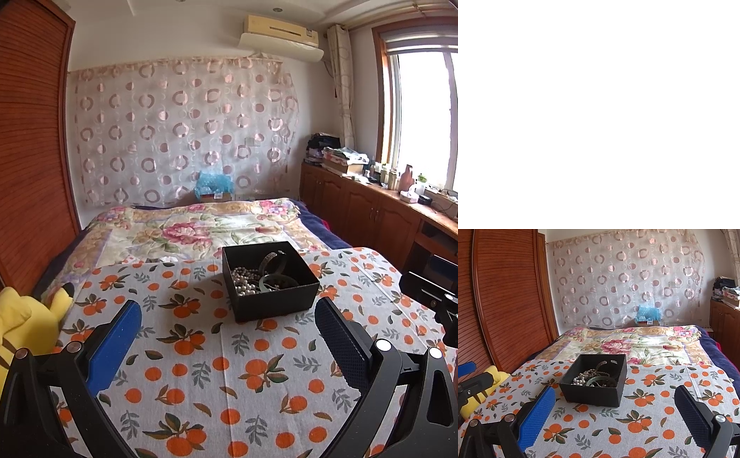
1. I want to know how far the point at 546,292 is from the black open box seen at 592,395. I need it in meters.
The distance separating the point at 546,292 and the black open box seen at 592,395 is roughly 2.253 meters.
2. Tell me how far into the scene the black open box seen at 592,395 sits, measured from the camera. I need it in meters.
Relative to the camera, the black open box seen at 592,395 sits at a depth of 0.284 meters.
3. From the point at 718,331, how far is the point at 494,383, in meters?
The real-world distance between the point at 718,331 and the point at 494,383 is approximately 2.325 meters.
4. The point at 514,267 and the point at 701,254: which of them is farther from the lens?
Between the point at 514,267 and the point at 701,254, the more distant from the lens is the point at 701,254.
